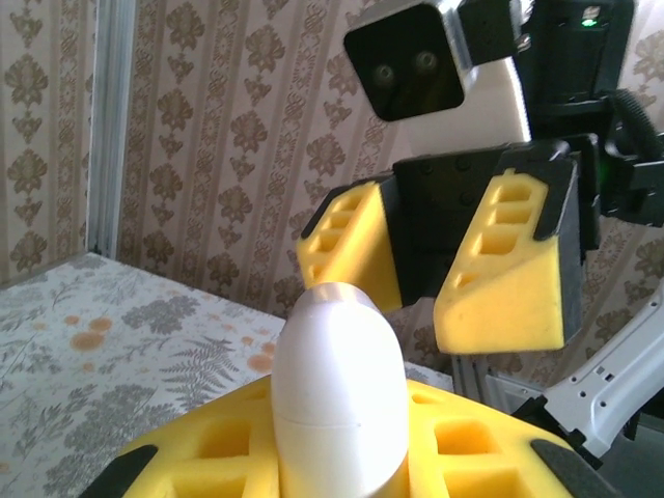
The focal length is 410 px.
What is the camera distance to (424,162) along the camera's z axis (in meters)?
0.17

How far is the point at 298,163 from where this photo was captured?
70.0 cm

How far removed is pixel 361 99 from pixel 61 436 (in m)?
0.59

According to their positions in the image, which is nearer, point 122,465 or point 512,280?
point 122,465

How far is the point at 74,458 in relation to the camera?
0.40 meters

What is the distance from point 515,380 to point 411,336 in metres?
0.20

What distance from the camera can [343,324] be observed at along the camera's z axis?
0.199 feet

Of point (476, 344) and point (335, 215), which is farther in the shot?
point (335, 215)

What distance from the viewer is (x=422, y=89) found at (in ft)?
0.52

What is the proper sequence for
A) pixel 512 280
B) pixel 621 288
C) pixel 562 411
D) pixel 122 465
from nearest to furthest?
pixel 122 465, pixel 512 280, pixel 562 411, pixel 621 288

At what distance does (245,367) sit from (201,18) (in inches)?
22.09

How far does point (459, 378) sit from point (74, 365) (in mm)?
584

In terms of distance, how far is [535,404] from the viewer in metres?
0.41

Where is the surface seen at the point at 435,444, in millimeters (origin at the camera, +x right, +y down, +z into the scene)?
(15, 30, 61)

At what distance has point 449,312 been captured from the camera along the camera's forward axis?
4.08 inches

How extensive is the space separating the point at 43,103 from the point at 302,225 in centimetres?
44.2

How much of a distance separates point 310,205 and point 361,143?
14.0 centimetres

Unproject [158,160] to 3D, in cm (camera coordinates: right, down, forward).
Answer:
(-33.0, -16.6, 74.8)

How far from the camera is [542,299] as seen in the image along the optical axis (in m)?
0.11

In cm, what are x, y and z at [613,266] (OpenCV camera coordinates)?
(44.6, 2.6, 64.1)

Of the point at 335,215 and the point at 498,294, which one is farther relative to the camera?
the point at 335,215

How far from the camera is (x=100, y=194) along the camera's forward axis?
0.76 metres

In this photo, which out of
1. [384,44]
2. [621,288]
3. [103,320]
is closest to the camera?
[384,44]
